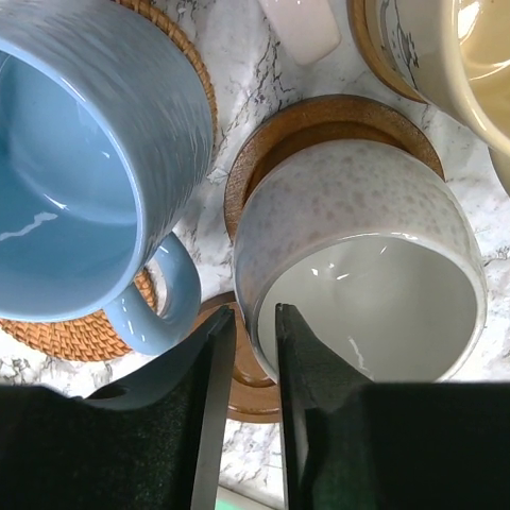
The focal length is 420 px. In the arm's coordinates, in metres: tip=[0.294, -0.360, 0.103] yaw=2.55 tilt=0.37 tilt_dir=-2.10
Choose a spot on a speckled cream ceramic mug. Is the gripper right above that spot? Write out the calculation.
Speckled cream ceramic mug: at (354, 236)
Spot straight below the gripper: (254, 312)
Error right in the picture: about 0.030 m
Error up in the picture: about 0.037 m
Picture right, in the arm's axes = (cos(yaw), sin(yaw)) = (cos(2.55), sin(2.55)) = (-0.830, 0.558)
Picture up, in the arm's axes = (-sin(yaw), cos(yaw)) = (-0.558, -0.830)
Move = error right * picture right + error up * picture up = 0.030 * (-0.830, 0.558) + 0.037 * (-0.558, -0.830) = (-0.046, -0.014) m
Goal = tip + move = (0.294, -0.360) + (-0.046, -0.014) = (0.248, -0.374) m
Distance to move = sqrt((-0.046)^2 + (-0.014)^2) = 0.048 m
Lined up (within 0.02 m)? 0.048 >= 0.02, so no
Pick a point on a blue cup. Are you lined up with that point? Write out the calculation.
Blue cup: at (71, 117)
Spot straight below the gripper: (254, 312)
Error right in the picture: about -0.085 m
Error up in the picture: about 0.055 m
Picture right, in the arm's axes = (cos(yaw), sin(yaw)) = (cos(2.55), sin(2.55)) = (-0.830, 0.558)
Picture up, in the arm's axes = (-sin(yaw), cos(yaw)) = (-0.558, -0.830)
Move = error right * picture right + error up * picture up = -0.085 * (-0.830, 0.558) + 0.055 * (-0.558, -0.830) = (0.040, -0.093) m
Goal = tip + move = (0.294, -0.360) + (0.040, -0.093) = (0.334, -0.453) m
Distance to move = sqrt(0.040^2 + (-0.093)^2) = 0.101 m
Lined up (within 0.02 m)? 0.101 >= 0.02, so no
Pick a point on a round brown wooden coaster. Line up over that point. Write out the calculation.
Round brown wooden coaster: at (321, 119)
Spot straight below the gripper: (254, 312)
Error right in the picture: about 0.026 m
Error up in the picture: about 0.054 m
Picture right, in the arm's axes = (cos(yaw), sin(yaw)) = (cos(2.55), sin(2.55)) = (-0.830, 0.558)
Picture up, in the arm's axes = (-sin(yaw), cos(yaw)) = (-0.558, -0.830)
Move = error right * picture right + error up * picture up = 0.026 * (-0.830, 0.558) + 0.054 * (-0.558, -0.830) = (-0.052, -0.030) m
Goal = tip + move = (0.294, -0.360) + (-0.052, -0.030) = (0.242, -0.390) m
Distance to move = sqrt((-0.052)^2 + (-0.030)^2) = 0.060 m
Lined up before moving (within 0.02 m)? 0.060 >= 0.02, so no
